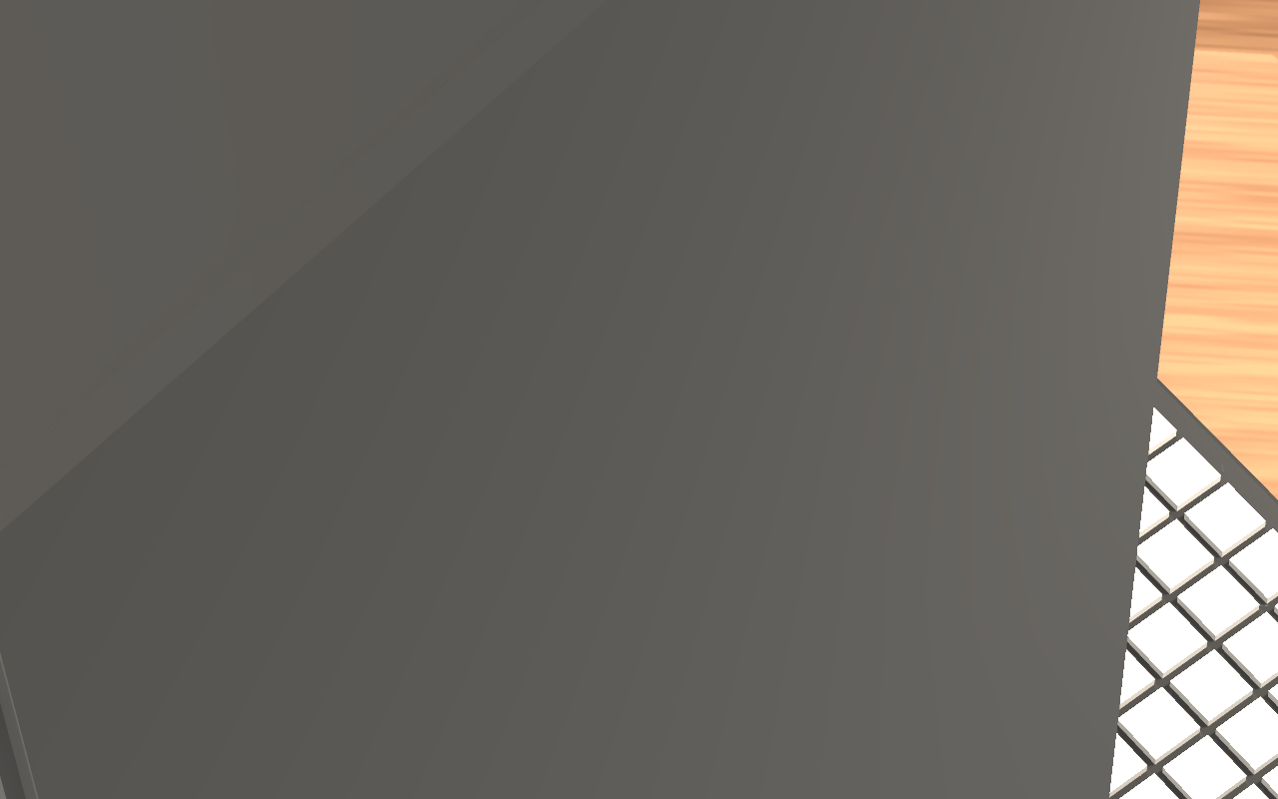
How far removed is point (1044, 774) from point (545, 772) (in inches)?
11.04

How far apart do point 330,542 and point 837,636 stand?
23.9cm

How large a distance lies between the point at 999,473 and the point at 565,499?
0.193 metres

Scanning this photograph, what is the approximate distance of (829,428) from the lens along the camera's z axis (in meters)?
1.013

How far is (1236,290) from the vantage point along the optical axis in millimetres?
1515

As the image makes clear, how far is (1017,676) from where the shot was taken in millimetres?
1199

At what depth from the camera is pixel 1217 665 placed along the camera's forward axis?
1430 millimetres

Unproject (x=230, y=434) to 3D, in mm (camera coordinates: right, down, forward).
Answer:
(-64, 6, 817)

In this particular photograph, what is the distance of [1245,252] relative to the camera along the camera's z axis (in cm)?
152.1

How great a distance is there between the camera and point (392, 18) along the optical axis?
32.53 inches

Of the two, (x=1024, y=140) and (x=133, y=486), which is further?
(x=1024, y=140)

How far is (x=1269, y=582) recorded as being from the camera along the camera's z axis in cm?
144.3

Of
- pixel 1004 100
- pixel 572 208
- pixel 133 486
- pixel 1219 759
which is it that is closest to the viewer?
pixel 133 486

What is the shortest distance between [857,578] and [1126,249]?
89 mm

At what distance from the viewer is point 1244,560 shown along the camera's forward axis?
56.96 inches

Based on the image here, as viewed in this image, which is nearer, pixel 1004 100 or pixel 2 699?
pixel 2 699

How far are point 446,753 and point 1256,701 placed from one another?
1.654ft

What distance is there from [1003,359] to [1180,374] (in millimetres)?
442

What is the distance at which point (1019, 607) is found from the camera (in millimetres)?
1170

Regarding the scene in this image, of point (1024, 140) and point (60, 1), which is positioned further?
point (1024, 140)

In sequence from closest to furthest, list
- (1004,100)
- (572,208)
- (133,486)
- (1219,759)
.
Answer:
(133,486) → (572,208) → (1004,100) → (1219,759)

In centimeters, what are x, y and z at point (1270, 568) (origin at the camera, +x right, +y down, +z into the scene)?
(17.5, 4.7, 144.5)

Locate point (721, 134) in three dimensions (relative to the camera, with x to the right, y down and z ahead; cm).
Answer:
(1.4, -4.5, 89.1)
